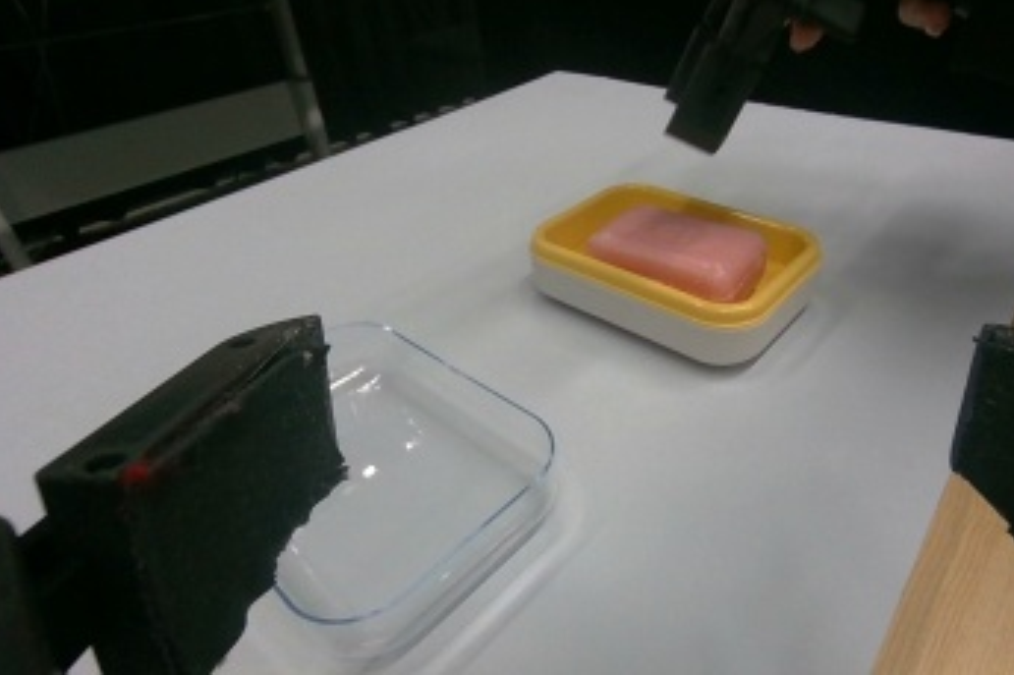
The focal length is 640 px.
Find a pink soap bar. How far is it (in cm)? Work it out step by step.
Position in the image: (703, 254)
Opposite edges: (599, 232), (762, 273)
Apparent size = √((762 - 599)² + (273 - 232)²) = 168 px
Real size ≈ 8.1 cm
Depth = focal length × real size / apparent size = 640 × 8.1 / 168 = 30.9 cm
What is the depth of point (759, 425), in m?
0.260
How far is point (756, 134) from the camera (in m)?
0.540
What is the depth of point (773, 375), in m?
0.286
